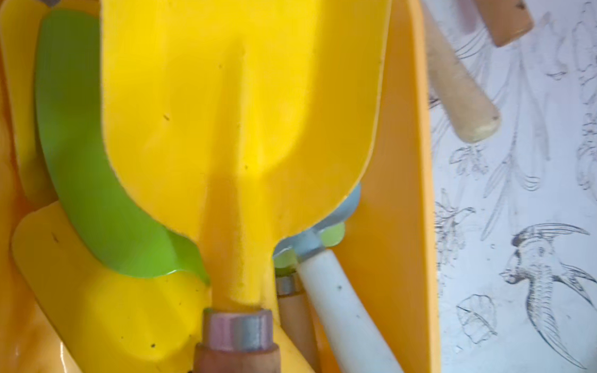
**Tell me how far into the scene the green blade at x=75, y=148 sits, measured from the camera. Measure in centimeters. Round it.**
~12 centimeters.

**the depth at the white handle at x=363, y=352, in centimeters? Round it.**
~15 centimeters.

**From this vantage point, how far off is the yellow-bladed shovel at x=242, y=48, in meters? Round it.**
~0.09 meters.

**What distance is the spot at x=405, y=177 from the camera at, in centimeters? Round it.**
~16 centimeters.

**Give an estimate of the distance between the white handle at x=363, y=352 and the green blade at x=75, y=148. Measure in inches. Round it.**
~5 inches.

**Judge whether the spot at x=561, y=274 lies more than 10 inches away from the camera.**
Yes.

